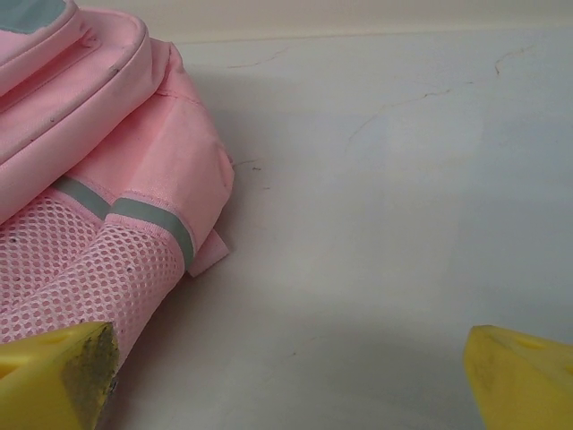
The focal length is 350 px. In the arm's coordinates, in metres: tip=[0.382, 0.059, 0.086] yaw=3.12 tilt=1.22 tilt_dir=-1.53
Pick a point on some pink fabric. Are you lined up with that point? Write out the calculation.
Pink fabric: at (82, 259)
Where the gripper would land if lowered vertically: (317, 413)
Offset right in the picture ≈ -0.087 m
Offset up in the picture ≈ 0.044 m
Picture right, in the arm's axes = (cos(yaw), sin(yaw)) = (cos(3.12), sin(3.12)) = (-1.000, 0.022)
Picture up, in the arm's axes = (-sin(yaw), cos(yaw)) = (-0.022, -1.000)
Move = offset right × picture right + offset up × picture up = -0.087 × (-1.000, 0.022) + 0.044 × (-0.022, -1.000) = (0.086, -0.046) m
Goal = tip + move = (0.382, 0.059) + (0.086, -0.046) = (0.468, 0.013) m
Distance to move = √(0.086² + (-0.046)²) = 0.098 m
Lined up (within 0.02 m)? 0.098 ≥ 0.02, so no
